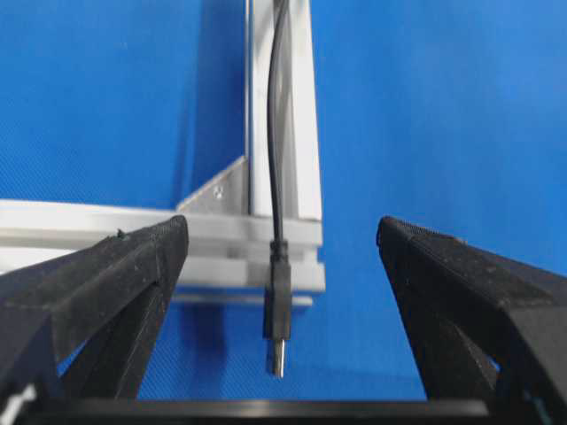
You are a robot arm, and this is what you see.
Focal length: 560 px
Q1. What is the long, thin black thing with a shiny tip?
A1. A cable with a plug

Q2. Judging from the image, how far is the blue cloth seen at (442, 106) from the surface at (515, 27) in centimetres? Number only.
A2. 9.5

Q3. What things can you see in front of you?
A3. I can see a black cable with a metal tip, silver metal bars joined at a corner, a blue surface, and my black gripper fingers.

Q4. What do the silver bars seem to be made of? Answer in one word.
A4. Metal

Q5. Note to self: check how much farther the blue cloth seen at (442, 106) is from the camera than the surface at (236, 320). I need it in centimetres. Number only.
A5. 7.8

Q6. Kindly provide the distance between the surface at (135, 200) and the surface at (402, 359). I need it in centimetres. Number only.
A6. 13.6

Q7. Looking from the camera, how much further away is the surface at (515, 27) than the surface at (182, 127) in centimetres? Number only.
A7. 8.8

